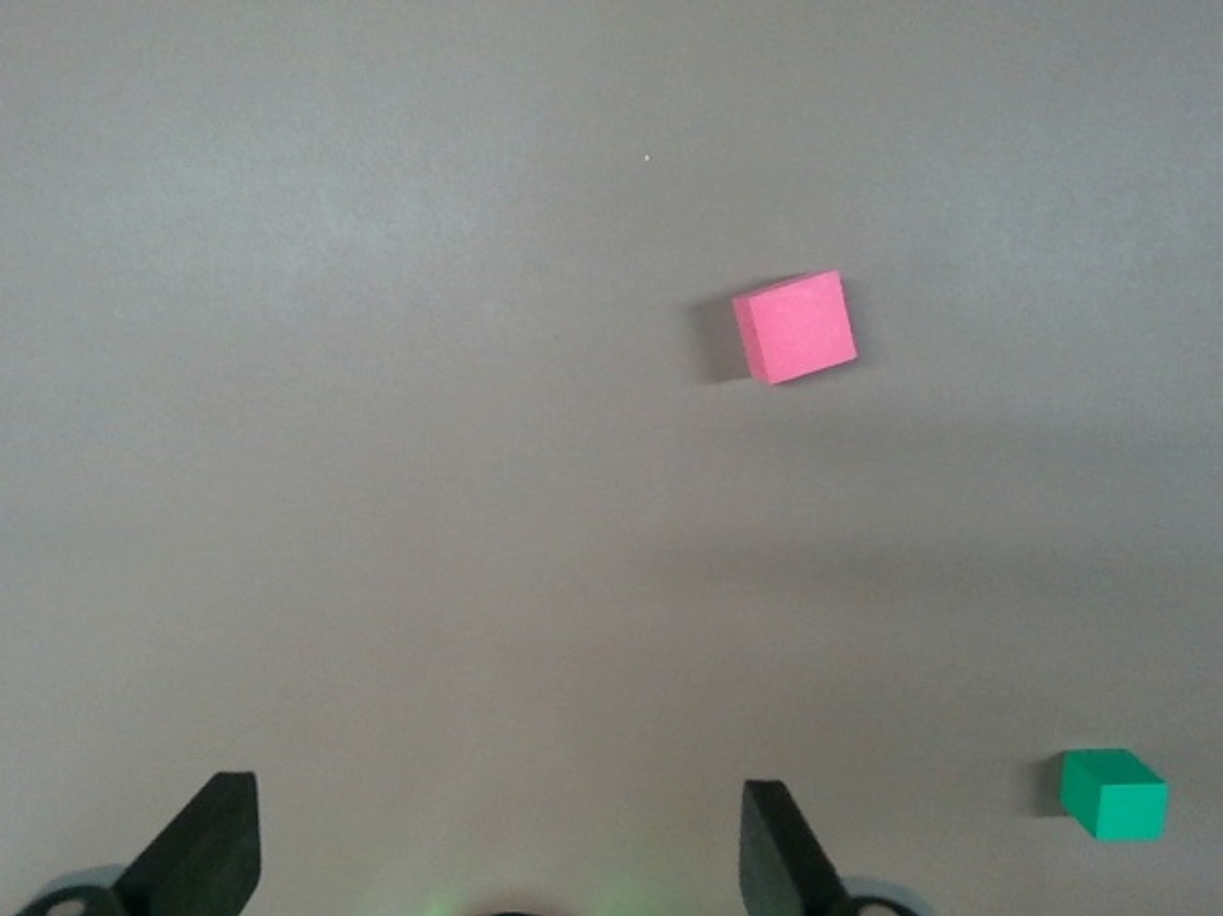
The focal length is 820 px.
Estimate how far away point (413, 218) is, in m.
0.59
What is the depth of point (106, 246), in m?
0.60
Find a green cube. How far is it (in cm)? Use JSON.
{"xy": [1111, 794], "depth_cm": 62.6}
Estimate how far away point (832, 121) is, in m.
0.56
